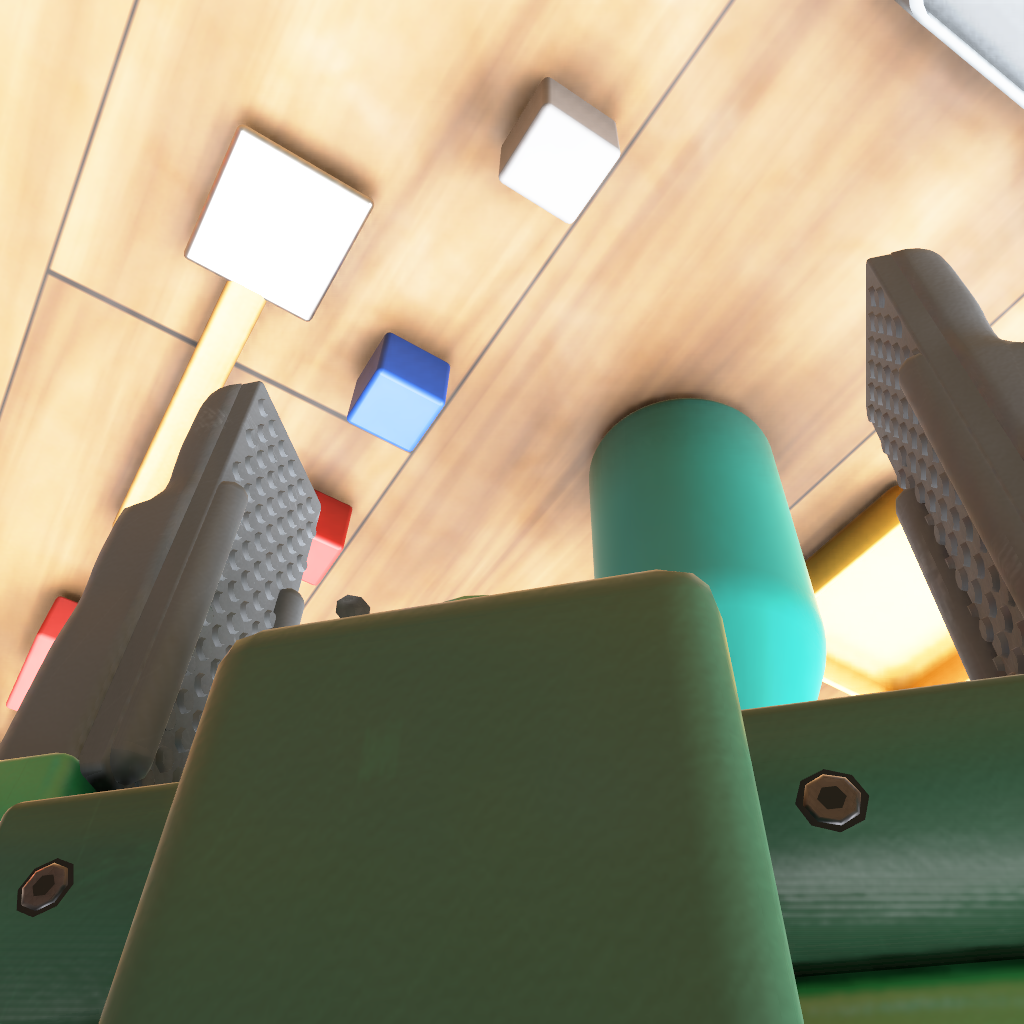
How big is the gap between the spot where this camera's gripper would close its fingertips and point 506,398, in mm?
195

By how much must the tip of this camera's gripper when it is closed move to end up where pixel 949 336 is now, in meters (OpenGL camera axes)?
(0.046, 0.003, 0.037)

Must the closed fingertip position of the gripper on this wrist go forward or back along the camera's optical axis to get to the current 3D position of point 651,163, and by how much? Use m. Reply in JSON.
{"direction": "forward", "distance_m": 0.136}

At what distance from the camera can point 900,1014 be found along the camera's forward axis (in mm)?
55

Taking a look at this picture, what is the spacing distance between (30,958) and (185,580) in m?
0.06

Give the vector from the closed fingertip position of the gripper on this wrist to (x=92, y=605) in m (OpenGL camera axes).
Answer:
(-0.061, -0.031, 0.037)

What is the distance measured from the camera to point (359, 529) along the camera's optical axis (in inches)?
15.55

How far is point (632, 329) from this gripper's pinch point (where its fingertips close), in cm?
18.2

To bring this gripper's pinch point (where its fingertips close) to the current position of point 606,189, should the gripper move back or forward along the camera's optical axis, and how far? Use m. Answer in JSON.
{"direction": "forward", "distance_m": 0.142}

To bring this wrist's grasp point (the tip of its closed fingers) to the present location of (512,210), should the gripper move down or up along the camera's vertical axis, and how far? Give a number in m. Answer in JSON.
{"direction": "up", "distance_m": 0.077}

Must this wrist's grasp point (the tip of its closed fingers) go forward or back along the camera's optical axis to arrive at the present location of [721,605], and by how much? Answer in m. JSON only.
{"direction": "forward", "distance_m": 0.112}

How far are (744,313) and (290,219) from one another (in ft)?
0.50

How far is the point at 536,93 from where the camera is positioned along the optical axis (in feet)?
0.90

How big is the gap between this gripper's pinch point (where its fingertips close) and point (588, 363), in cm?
18.7

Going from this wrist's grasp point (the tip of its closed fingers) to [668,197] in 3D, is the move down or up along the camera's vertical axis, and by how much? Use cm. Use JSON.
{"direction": "up", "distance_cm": 7.9}

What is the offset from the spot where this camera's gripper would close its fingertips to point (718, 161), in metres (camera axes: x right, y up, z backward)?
(0.054, 0.088, -0.135)

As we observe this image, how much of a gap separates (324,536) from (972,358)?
0.927 ft

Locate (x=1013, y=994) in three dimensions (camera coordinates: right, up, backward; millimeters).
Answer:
(29, -27, -54)

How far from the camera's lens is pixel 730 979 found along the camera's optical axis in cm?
3.8

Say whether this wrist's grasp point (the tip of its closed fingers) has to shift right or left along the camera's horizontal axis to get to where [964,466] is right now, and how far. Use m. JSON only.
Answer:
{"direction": "right", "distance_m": 0.040}
